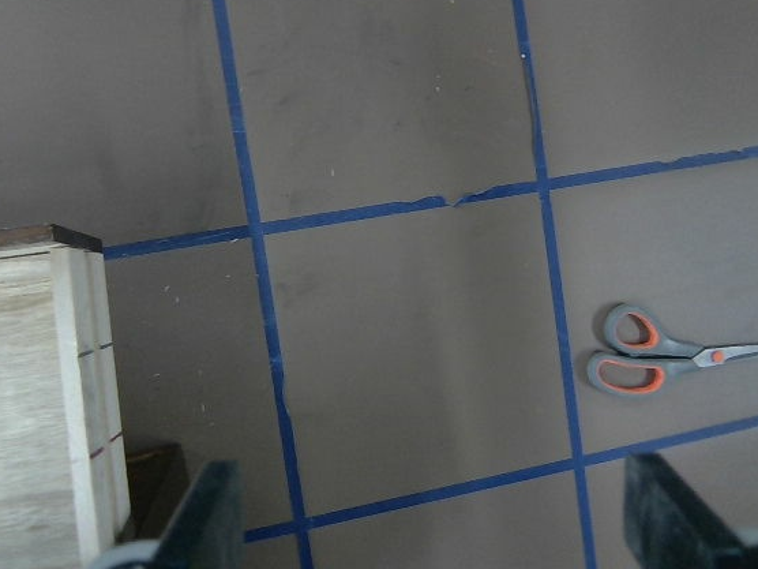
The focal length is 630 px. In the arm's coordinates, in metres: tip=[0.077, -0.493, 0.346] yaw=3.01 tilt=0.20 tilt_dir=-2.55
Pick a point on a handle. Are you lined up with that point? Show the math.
Handle: at (660, 370)
Where the gripper would land: (334, 329)
Error right in the image ≈ 0.277 m
Error up in the image ≈ -0.043 m
Image right, in the arm's axes = (cos(yaw), sin(yaw)) = (cos(3.01), sin(3.01)) = (-0.991, 0.131)
Image up, in the arm's axes = (-sin(yaw), cos(yaw)) = (-0.131, -0.991)
Move = error right × image right + error up × image up = 0.277 × (-0.991, 0.131) + (-0.043) × (-0.131, -0.991) = (-0.269, 0.079) m
Goal = tip + move = (0.077, -0.493) + (-0.269, 0.079) = (-0.192, -0.414) m
Length of the move = √((-0.269)² + 0.079²) = 0.280 m
Lined up (within 0.02 m)? 0.280 ≥ 0.02, so no
